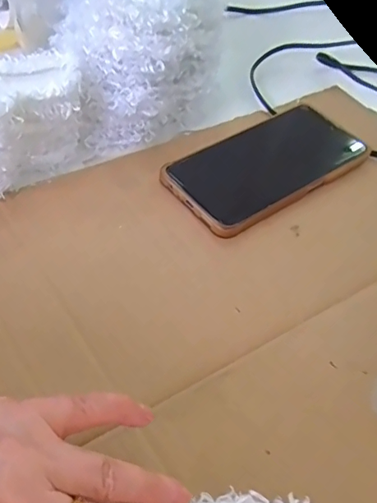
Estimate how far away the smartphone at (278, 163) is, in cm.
37.9
